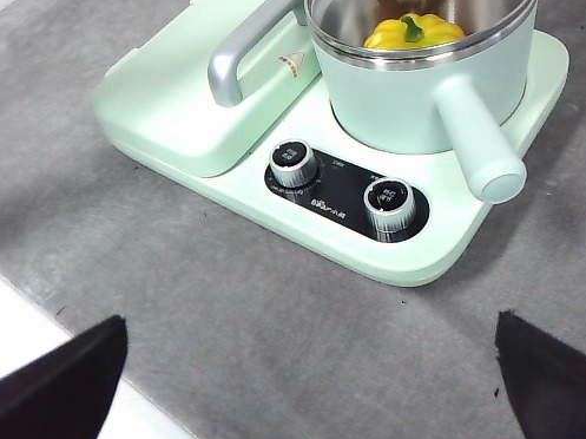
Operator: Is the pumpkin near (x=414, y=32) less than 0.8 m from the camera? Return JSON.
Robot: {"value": true}
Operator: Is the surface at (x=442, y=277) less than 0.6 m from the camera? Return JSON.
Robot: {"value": true}
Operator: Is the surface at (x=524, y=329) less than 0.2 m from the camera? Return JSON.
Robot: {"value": true}
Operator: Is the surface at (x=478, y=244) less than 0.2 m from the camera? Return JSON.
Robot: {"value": false}
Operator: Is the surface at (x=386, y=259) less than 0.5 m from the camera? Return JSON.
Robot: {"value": true}
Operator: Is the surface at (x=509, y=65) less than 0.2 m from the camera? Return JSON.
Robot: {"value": false}
